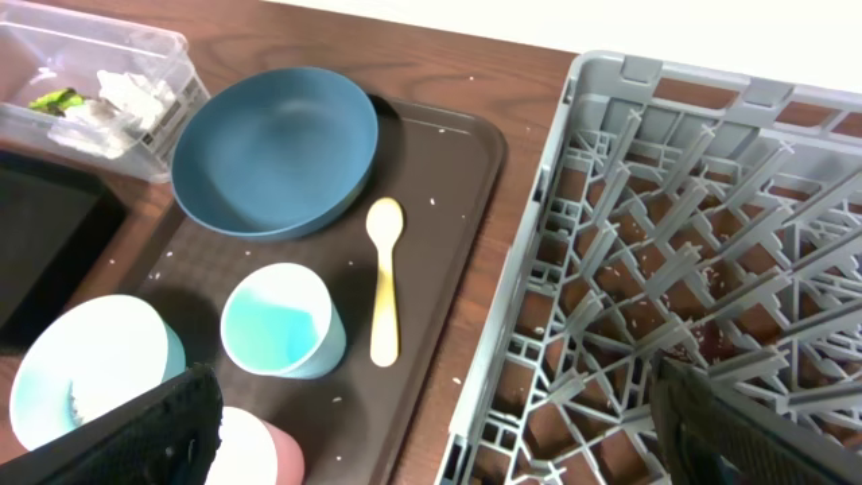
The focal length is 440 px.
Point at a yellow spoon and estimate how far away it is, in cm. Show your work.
Location: (384, 222)
Edges: (385, 198), (385, 365)
Size in pixels = 365 - 198 = 167 px
Real size ≈ 15.7 cm
Depth = focal length * real size / size in pixels = 440 * 15.7 / 167 = 41.4 cm
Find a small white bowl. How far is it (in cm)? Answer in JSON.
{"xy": [105, 352], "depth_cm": 36.7}
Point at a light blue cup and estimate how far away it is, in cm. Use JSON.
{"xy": [283, 329], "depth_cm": 33.9}
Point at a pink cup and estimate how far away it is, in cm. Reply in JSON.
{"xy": [259, 456], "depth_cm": 25.6}
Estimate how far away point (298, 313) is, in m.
0.340
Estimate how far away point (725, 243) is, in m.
0.358
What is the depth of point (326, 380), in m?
0.355
